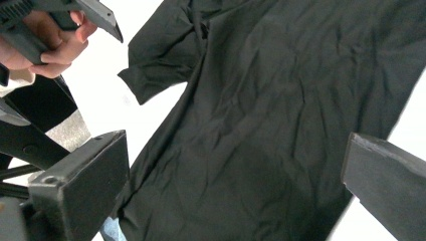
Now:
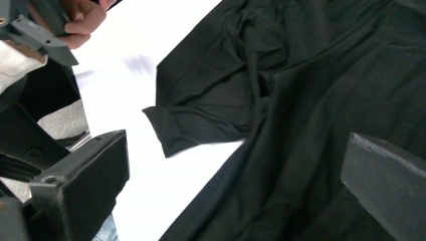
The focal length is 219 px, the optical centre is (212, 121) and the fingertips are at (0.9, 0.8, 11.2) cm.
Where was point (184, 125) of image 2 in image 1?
[150, 74]
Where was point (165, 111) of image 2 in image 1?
[135, 69]
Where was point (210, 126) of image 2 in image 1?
[170, 70]
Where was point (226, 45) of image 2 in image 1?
[181, 17]
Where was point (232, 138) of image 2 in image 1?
[187, 76]
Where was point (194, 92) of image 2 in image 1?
[158, 53]
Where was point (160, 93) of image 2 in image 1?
[131, 60]
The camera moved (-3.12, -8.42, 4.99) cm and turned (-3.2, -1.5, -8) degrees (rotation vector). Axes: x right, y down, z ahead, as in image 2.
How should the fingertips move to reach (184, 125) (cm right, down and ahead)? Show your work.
Same point in image 1: (150, 74)
Lens distortion: small
With the camera's turn undone = (150, 74) rotated by (3.2, 1.5, 8) degrees = (163, 54)
Disparity in y = 54 - 125 = -71 px
Pixels from centre = 54 - 121 = -67 px
Depth = (focal length * move down - pixels from centre * move ahead) / disparity = (219 * (-8.42) - (-67) * 4.99) / (-71) = (-1843.98 - (-334.33)) / (-71) = -1509.65 / (-71) = 21.3 cm
Right of the camera = (x - centre x) * depth / focal length = (184 - 212) * 21.3 / 219 = -2.7 cm
Down from the camera = (y - centre y) * depth / focal length = (125 - 121) * 21.3 / 219 = 0.4 cm
From the fingertips = (right, down, depth) - fingertips = (-2.7, 0.4, 21.3) - (0.9, 0.8, 11.2) = (-3.6, -0.4, 10.1) cm
Is that point where the fingertips would close? no
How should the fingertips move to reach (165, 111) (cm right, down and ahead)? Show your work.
Same point in image 1: (135, 69)
Lens distortion: small
With the camera's turn undone = (135, 69) rotated by (3.2, 1.5, 8) degrees = (149, 46)
Disparity in y = 46 - 111 = -65 px
Pixels from centre = 46 - 121 = -75 px
Depth = (focal length * move down - pixels from centre * move ahead) / disparity = (219 * (-8.42) - (-75) * 4.99) / (-65) = (-1843.98 - (-374.25)) / (-65) = -1469.73 / (-65) = 22.6 cm
Right of the camera = (x - centre x) * depth / focal length = (165 - 212) * 22.6 / 219 = -4.9 cm
Down from the camera = (y - centre y) * depth / focal length = (111 - 121) * 22.6 / 219 = -1.0 cm
From the fingertips = (right, down, depth) - fingertips = (-4.9, -1.0, 22.6) - (0.9, 0.8, 11.2) = (-5.8, -1.8, 11.4) cm
Is that point where the fingertips would close? no
